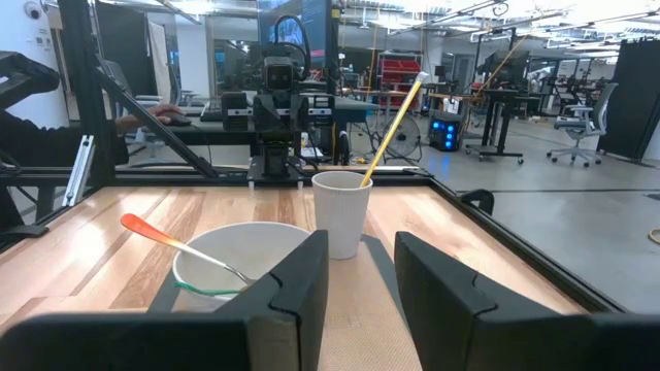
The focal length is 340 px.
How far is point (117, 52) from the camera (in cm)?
323.8
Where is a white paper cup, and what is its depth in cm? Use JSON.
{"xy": [340, 196], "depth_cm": 42.8}
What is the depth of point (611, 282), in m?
2.028
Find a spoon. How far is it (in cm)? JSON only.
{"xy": [134, 223], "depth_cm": 33.0}
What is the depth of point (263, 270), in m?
0.399
